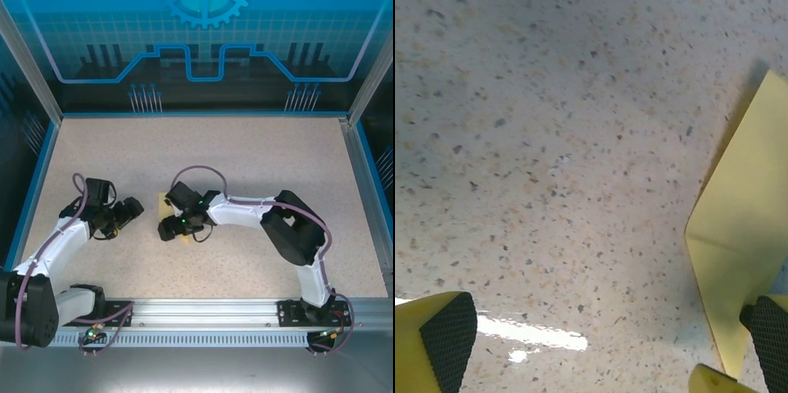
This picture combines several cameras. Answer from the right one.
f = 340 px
Prompt: Does the paper at (764, 206) lie closer than 200 millimeters to the tips of the claw? Return JSON.
Response: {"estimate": true}

